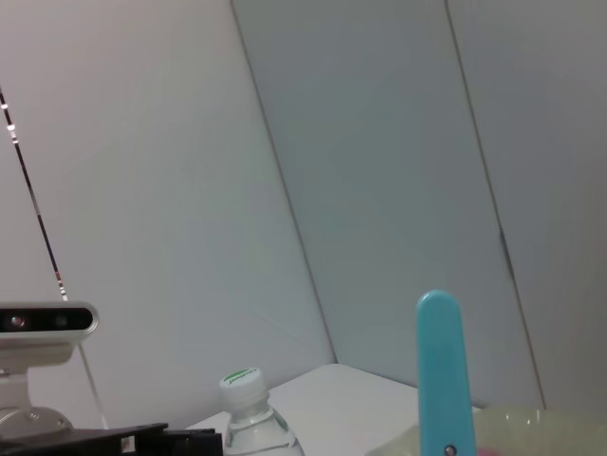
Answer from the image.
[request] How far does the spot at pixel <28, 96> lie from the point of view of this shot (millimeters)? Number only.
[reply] 791
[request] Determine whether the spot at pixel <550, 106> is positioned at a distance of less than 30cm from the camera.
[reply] No.
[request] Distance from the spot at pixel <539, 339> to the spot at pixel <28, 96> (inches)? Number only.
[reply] 28
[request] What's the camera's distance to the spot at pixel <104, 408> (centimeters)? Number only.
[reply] 82
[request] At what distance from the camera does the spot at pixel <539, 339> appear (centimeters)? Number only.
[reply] 55
